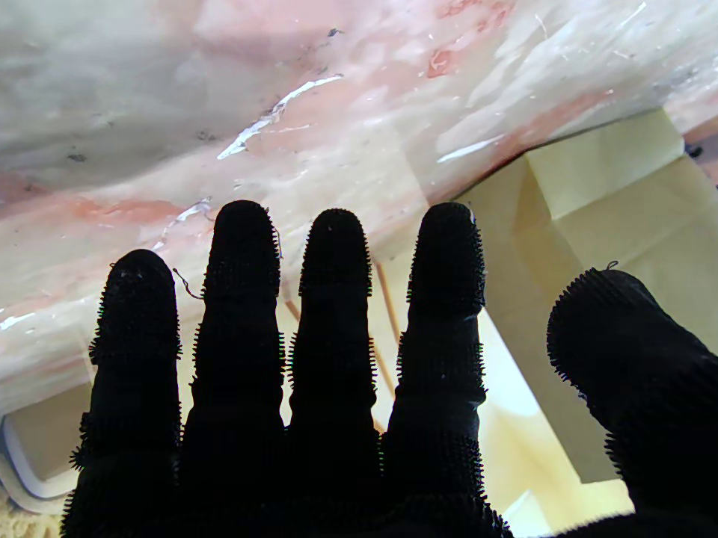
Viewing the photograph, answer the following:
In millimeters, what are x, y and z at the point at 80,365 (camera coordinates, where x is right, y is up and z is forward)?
(-228, -79, 315)

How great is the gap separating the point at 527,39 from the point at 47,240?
0.550 feet

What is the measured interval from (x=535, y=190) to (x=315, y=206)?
18.3 cm

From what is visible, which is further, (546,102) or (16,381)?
(16,381)

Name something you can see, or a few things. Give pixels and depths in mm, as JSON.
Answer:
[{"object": "bag", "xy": [639, 247], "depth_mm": 327}]

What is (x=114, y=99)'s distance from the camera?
3.11 inches

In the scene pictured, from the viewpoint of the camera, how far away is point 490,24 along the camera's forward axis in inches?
4.80

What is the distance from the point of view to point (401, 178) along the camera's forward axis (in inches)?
9.12

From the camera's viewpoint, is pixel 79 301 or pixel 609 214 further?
pixel 609 214

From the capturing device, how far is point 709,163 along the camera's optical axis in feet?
6.26

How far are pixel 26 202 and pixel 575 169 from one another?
1.123 feet

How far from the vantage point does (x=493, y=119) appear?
0.687 feet

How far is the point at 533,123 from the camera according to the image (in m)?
0.25

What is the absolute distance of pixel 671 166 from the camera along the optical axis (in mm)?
380

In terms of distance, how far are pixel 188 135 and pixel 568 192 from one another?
0.29 metres

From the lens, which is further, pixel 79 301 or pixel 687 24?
pixel 687 24

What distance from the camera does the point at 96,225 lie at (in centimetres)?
12.1

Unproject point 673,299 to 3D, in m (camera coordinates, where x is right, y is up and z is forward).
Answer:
(0.235, -0.023, 0.325)
